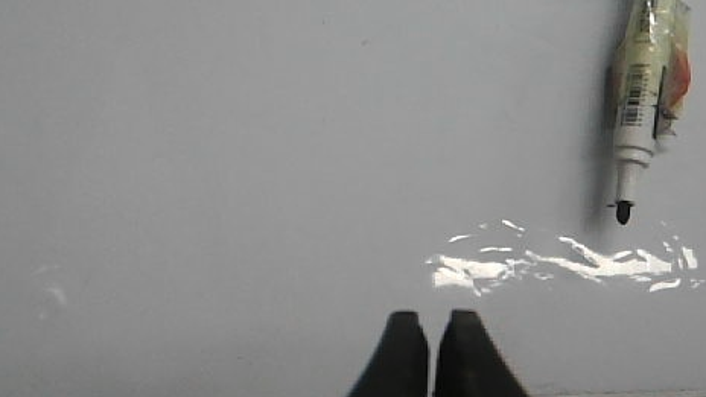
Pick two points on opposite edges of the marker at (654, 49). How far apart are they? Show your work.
Physical span ≈ 2.5 cm
Opposite edges: (620, 49), (685, 50)
Apparent span = √((685 - 620)² + (50 - 49)²) = 65 px
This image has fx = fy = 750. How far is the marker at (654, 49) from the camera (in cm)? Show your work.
Depth = focal length · physical span / apparent span = 750 · 2.5 / 65 = 28.8 cm
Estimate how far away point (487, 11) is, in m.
0.293
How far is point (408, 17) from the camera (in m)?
0.290
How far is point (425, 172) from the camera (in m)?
0.278
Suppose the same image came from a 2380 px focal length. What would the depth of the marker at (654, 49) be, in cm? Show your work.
Depth = focal length · physical span / apparent span = 2380 · 2.5 / 65 = 91.5 cm
